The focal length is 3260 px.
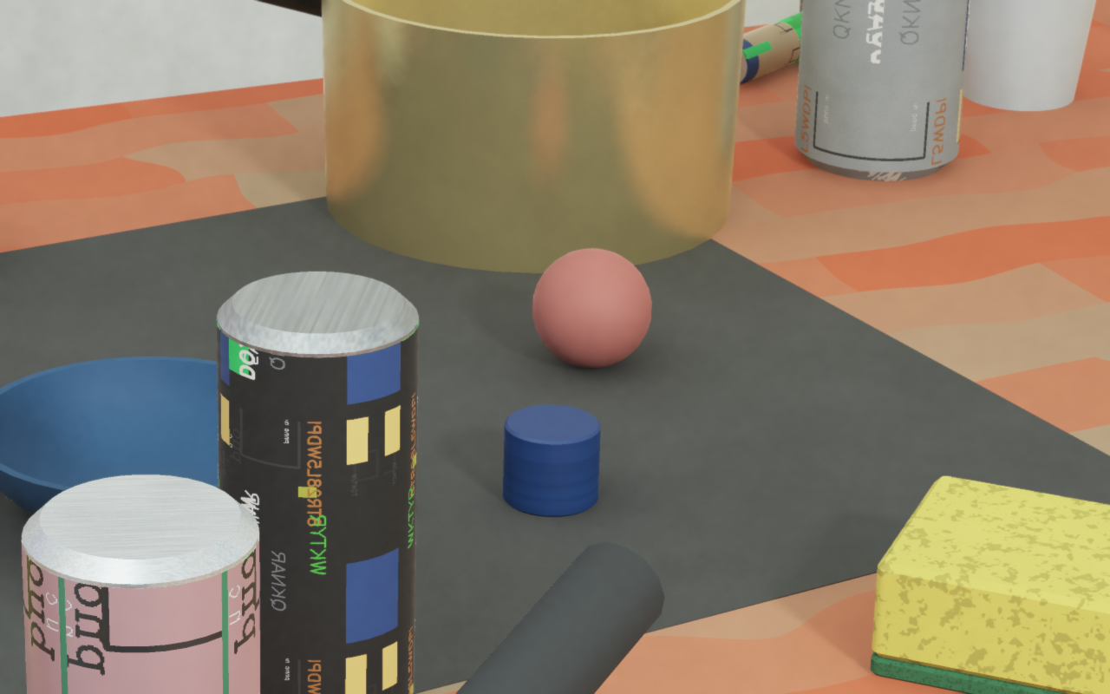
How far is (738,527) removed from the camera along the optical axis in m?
1.05

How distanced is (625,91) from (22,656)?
1.266 ft

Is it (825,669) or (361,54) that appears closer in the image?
(825,669)

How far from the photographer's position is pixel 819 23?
135.8 cm

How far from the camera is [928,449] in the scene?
111.3 cm

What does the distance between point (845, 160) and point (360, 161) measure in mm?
218

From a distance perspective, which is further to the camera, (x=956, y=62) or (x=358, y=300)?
(x=956, y=62)

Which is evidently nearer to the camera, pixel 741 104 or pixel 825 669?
pixel 825 669

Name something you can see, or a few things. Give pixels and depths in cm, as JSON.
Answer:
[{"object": "ball", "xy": [591, 308], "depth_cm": 114.6}]

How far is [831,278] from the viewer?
1.26 metres

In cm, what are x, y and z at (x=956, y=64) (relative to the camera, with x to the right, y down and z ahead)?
(16.8, -11.8, 136.4)

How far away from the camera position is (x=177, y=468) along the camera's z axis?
3.515 feet

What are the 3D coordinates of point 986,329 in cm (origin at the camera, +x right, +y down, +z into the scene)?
(16.1, -0.7, 121.9)

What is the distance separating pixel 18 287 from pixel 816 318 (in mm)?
300

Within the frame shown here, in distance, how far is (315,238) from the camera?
1.29 meters

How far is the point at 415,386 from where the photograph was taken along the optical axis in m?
0.86

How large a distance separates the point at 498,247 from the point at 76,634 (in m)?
0.55

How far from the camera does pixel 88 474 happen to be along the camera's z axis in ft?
3.49
